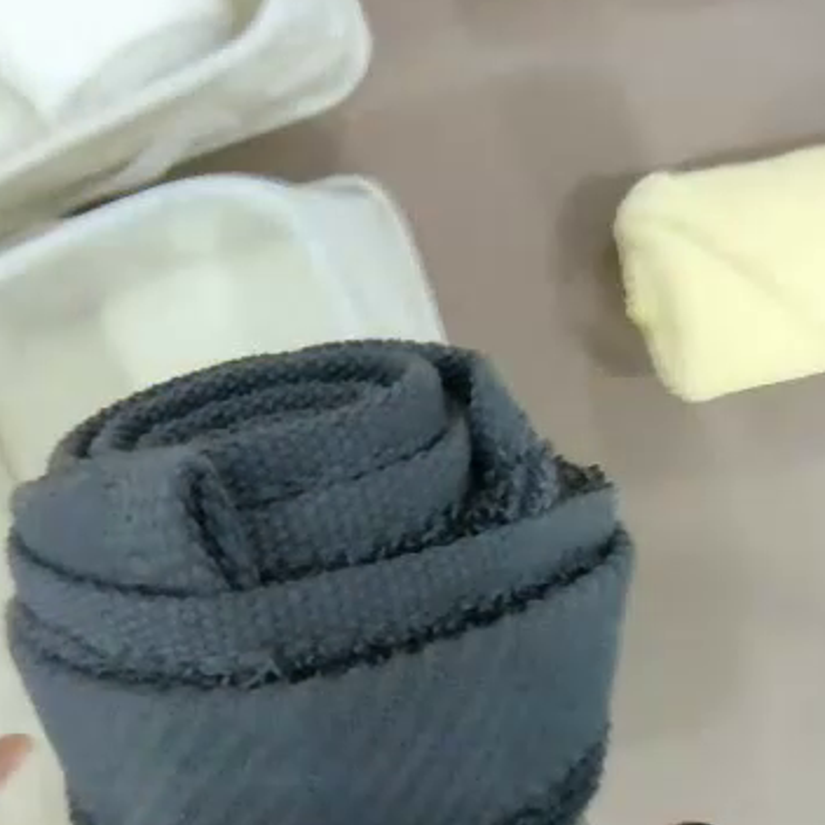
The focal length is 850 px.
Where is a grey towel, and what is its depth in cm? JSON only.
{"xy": [317, 608], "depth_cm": 7.3}
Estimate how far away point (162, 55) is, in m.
0.25
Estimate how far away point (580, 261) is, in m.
0.31
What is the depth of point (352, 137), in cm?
31.1
